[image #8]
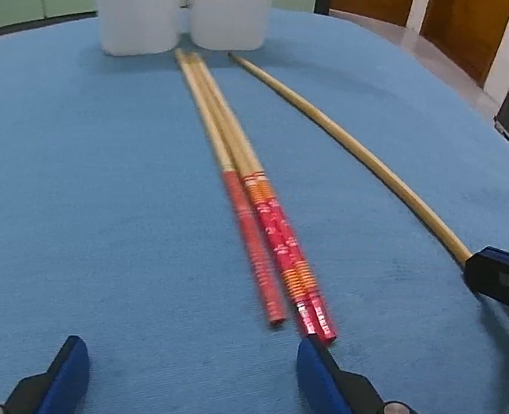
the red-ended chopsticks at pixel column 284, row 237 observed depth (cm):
15.0
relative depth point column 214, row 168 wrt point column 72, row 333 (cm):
7.0
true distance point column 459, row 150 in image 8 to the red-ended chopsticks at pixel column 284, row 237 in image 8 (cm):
18.5
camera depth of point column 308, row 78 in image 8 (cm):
27.3
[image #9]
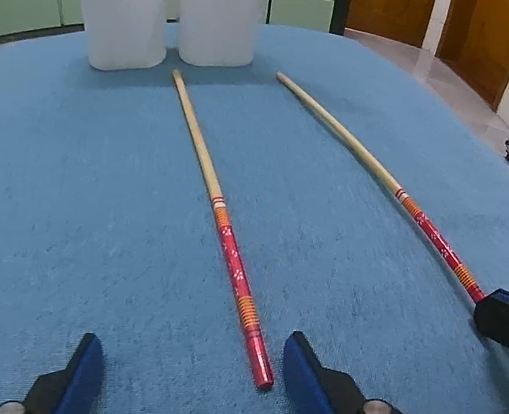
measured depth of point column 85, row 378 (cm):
8.7
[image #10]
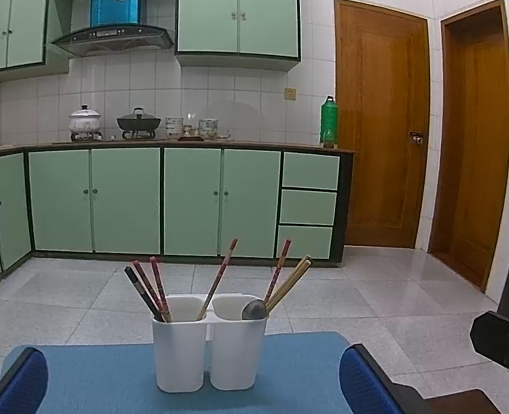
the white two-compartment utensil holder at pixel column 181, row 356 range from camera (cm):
42.6
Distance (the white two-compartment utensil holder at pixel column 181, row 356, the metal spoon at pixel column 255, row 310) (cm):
11.1
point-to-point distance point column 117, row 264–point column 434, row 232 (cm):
251.6
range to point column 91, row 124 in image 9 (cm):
20.5
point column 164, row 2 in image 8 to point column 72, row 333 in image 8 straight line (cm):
24.1
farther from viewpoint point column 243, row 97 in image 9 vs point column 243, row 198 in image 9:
point column 243, row 97 in image 9
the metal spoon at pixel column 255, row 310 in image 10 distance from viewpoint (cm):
44.3
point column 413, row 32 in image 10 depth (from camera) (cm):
264.1
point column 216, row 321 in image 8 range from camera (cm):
12.5
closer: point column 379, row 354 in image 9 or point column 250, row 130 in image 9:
point column 379, row 354 in image 9
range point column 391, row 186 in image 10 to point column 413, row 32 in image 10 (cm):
134.5
